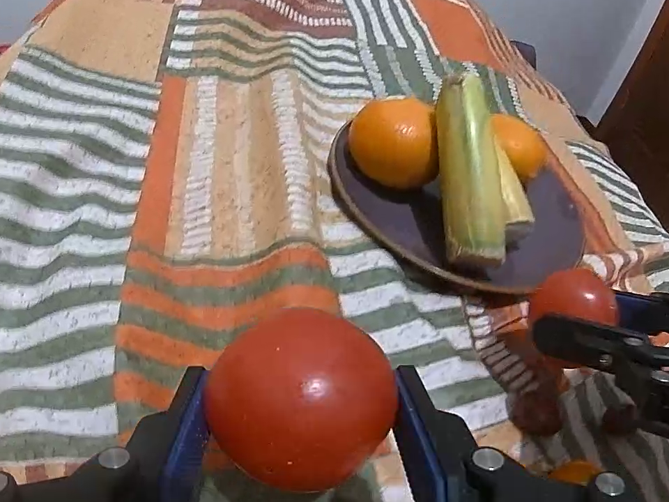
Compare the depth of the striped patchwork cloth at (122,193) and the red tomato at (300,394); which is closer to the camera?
That would be the red tomato.

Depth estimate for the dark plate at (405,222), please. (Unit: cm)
About 25.3 cm from the camera.

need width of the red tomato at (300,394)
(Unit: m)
Maybe 0.043 m.

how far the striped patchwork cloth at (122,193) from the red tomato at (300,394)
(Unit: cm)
About 20.5 cm, straight-line.

